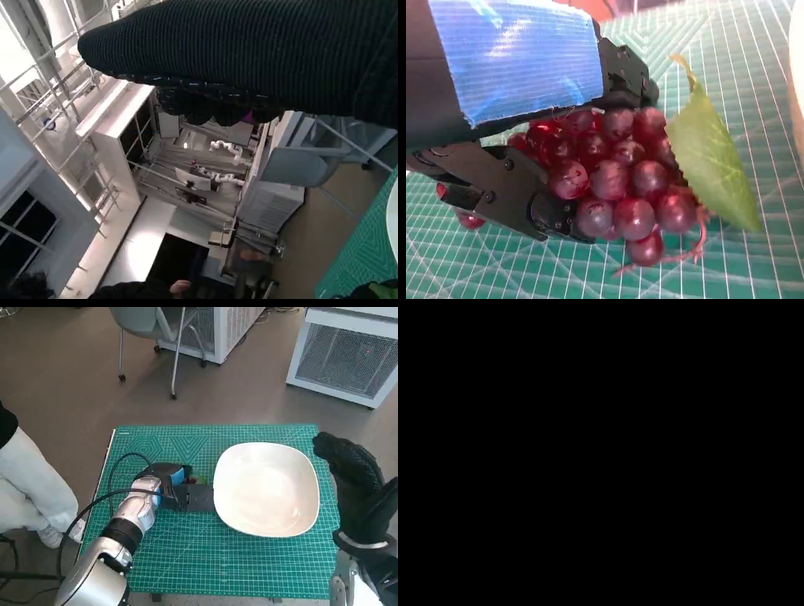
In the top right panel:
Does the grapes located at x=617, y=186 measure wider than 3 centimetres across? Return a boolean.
False

